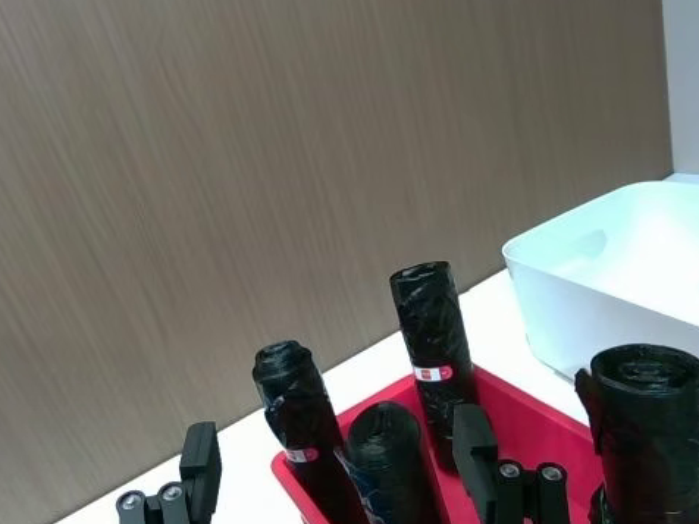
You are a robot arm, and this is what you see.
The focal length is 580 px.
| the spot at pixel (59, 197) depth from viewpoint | 0.479 meters. |
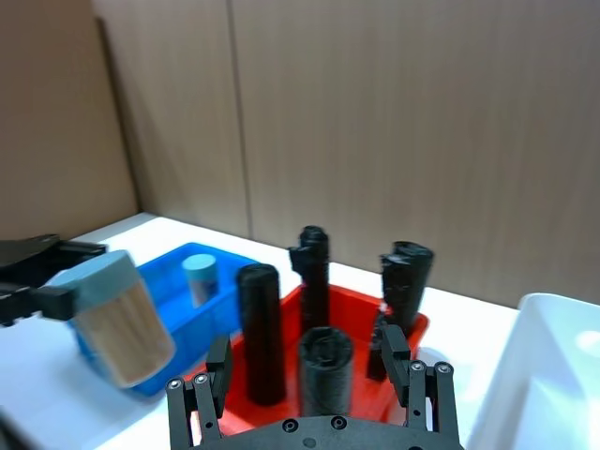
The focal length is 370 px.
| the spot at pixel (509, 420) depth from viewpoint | 0.381 meters. |
